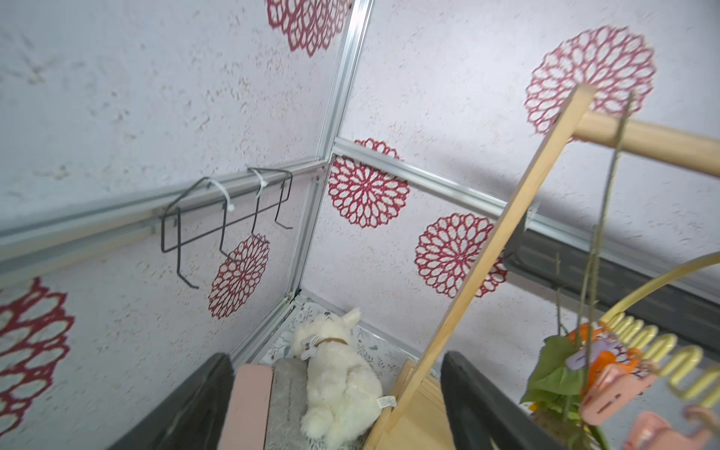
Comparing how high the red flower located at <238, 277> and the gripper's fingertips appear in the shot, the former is higher.
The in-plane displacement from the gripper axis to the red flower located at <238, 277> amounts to 202 mm to the left and 221 mm down.
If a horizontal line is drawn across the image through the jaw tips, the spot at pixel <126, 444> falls below it.
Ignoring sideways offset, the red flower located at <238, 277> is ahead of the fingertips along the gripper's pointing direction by 331 mm.
